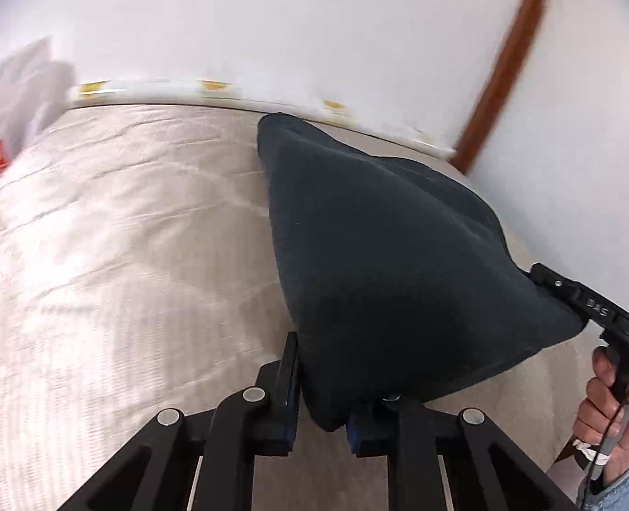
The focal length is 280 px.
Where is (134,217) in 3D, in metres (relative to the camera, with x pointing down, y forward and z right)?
(-0.031, 0.185, -0.140)

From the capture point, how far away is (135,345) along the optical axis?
0.395 ft

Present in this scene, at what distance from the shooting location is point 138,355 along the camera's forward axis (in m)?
0.117

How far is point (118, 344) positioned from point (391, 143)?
1.923ft

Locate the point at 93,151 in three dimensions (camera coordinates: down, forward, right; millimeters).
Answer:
(-122, 231, -254)

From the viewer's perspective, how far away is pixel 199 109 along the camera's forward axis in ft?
1.264

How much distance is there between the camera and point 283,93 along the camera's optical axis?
1.542ft

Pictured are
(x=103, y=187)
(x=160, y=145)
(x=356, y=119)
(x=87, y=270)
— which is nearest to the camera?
(x=87, y=270)

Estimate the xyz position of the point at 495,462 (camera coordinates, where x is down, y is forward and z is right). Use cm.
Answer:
(5.4, 4.6, 4.7)

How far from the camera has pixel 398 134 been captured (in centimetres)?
54.7

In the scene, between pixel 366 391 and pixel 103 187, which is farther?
pixel 103 187

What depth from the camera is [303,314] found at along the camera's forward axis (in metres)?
0.110

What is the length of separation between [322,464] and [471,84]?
0.825m

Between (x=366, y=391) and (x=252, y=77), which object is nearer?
(x=366, y=391)

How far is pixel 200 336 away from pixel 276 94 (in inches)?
18.63

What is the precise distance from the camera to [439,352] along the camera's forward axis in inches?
3.64

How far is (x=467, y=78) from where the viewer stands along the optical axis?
0.541 m

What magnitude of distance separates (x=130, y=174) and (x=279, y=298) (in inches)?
7.72

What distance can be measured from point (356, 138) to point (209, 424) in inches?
20.13

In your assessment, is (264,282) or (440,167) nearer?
(264,282)

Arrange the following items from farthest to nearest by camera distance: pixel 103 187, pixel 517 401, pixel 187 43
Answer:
pixel 187 43, pixel 103 187, pixel 517 401

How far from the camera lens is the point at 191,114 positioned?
0.361m

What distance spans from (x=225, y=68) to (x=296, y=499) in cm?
57.9
